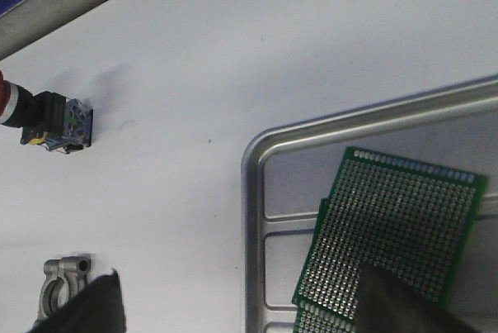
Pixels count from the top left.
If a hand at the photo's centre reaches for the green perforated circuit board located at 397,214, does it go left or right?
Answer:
right
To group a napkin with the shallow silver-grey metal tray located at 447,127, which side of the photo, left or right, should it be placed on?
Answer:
right
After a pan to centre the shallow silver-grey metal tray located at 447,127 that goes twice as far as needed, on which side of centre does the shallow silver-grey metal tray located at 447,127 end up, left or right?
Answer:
left
